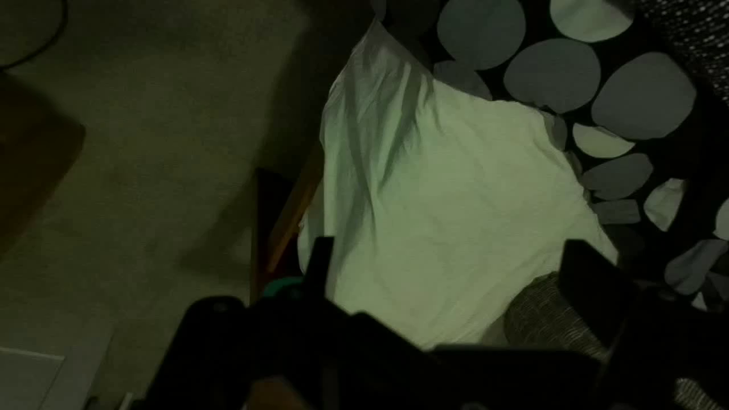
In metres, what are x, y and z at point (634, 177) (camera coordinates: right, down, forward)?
(0.409, -0.045, 0.641)

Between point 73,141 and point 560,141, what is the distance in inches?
45.23

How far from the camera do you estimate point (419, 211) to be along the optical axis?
2.135ft

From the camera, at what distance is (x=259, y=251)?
96.3cm

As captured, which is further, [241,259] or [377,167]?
[241,259]

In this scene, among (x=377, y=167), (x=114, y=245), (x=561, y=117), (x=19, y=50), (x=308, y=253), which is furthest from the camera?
(x=114, y=245)

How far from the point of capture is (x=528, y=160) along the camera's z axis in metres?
0.64

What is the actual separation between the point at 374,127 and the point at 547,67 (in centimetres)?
28.2

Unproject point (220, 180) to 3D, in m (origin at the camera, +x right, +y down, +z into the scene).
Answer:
(-0.468, -0.083, 1.328)

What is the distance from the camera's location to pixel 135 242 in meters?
1.38

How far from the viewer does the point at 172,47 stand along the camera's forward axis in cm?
112.0

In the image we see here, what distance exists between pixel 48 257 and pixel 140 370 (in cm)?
59.2

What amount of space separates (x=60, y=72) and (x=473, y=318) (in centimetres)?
118.4

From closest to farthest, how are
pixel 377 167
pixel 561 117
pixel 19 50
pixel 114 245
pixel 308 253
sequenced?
pixel 561 117 < pixel 377 167 < pixel 308 253 < pixel 19 50 < pixel 114 245

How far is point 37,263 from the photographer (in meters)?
1.34

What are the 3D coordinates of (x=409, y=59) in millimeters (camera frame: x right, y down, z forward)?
(68, -239, 679)

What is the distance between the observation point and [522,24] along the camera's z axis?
19.40 inches

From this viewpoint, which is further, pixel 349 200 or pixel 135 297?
pixel 135 297

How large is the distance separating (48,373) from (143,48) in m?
1.05

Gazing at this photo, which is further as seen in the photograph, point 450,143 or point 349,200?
point 349,200

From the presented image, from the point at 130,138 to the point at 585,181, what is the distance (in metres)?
1.18

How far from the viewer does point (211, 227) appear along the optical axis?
1.41 meters

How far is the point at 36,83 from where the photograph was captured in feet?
3.57
